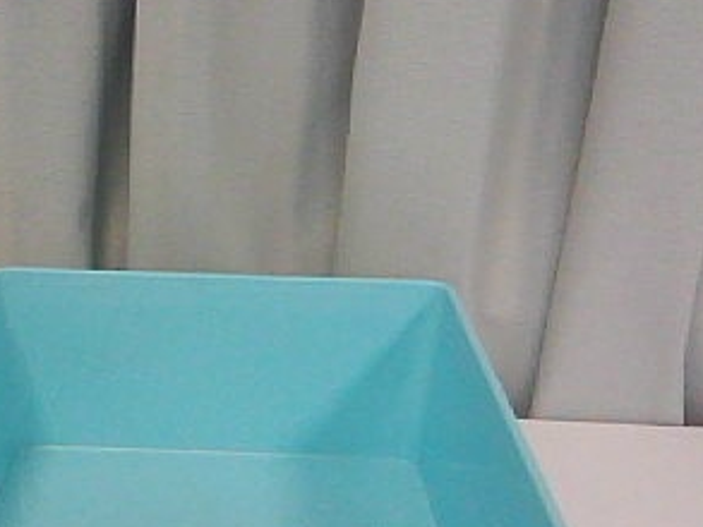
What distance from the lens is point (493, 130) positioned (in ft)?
2.044

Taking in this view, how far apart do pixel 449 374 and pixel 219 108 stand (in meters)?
0.185

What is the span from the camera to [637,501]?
2.025 ft

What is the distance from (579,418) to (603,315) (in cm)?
7.1

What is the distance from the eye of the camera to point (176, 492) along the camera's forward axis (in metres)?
0.587

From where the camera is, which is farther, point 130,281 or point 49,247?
point 49,247

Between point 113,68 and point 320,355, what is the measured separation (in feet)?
0.613

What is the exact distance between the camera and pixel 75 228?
0.639m

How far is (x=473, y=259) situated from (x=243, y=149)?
13.8 cm

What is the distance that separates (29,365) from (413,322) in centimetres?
20.2

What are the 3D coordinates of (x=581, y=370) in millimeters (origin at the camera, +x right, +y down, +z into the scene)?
(132, 62, 688)

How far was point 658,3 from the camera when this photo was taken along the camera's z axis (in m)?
0.589

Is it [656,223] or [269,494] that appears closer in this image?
[269,494]

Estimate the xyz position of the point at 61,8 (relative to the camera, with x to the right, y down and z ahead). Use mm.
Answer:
(-146, -128, 592)

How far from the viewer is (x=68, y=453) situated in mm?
614

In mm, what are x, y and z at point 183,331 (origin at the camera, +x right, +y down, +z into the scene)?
(-87, 35, 604)

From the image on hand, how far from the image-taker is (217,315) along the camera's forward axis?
1.974ft

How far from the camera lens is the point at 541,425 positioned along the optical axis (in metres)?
0.691

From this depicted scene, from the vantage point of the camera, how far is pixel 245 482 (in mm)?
600

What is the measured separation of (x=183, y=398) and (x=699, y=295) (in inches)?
11.62
